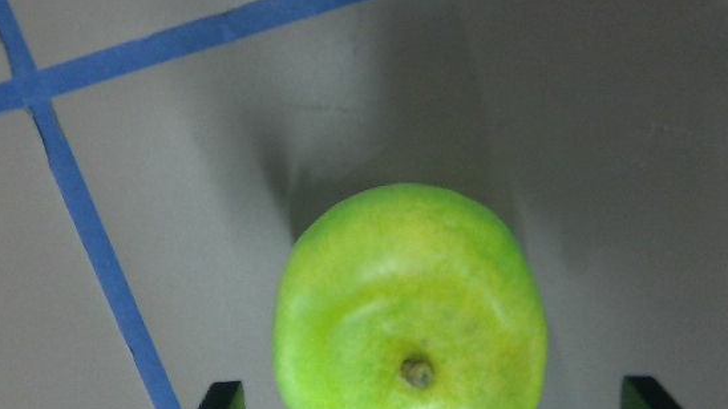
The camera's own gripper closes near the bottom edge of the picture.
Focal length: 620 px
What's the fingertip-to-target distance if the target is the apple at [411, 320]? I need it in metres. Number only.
0.022
